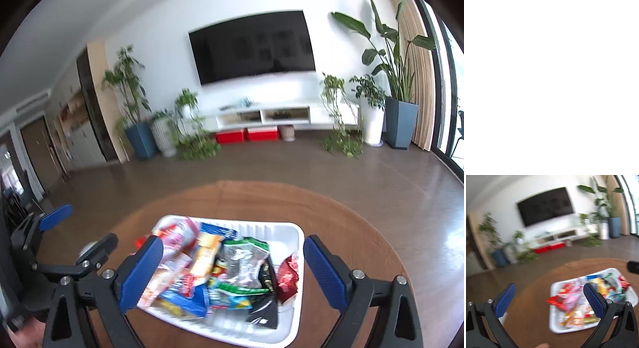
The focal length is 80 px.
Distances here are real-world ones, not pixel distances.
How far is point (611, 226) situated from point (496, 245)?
11.336 ft

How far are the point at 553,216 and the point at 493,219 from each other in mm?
1855

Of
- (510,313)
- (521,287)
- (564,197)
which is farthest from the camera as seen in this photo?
(564,197)

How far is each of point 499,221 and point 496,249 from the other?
85.1 centimetres

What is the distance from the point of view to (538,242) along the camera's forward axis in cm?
203.6

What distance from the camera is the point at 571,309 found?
0.568 feet

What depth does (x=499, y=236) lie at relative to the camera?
2.040 m

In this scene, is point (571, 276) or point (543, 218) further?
point (543, 218)

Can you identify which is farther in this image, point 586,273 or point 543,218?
point 543,218

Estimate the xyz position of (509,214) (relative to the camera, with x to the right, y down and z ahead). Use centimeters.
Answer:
(-119.3, -131.0, 180.5)

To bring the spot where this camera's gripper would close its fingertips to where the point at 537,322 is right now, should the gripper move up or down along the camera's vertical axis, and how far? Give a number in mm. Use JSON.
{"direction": "down", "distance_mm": 148}

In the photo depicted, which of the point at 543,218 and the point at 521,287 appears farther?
the point at 543,218

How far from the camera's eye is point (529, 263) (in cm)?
183.2

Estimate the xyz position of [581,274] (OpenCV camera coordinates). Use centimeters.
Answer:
(12.8, 5.5, 34.0)

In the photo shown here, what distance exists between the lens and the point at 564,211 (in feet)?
5.992

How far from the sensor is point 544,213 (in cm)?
183.3

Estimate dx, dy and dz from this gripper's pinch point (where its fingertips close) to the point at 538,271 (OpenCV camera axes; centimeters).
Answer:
(-24.6, 14.5, 132.3)

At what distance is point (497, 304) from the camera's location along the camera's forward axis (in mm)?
56

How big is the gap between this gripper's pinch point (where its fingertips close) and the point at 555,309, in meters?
0.116

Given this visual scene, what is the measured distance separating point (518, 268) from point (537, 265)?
50.2cm

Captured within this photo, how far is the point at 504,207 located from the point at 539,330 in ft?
8.734

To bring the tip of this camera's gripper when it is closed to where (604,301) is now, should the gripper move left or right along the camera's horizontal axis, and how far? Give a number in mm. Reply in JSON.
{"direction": "right", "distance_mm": 58}

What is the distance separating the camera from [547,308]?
0.779ft

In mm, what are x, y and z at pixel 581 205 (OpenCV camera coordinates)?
(780, -1483, 1742)

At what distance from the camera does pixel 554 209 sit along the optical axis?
179.7 centimetres

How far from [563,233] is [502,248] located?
1741 mm

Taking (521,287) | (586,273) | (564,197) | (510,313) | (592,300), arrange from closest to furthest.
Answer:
(592,300) → (510,313) → (586,273) → (521,287) → (564,197)
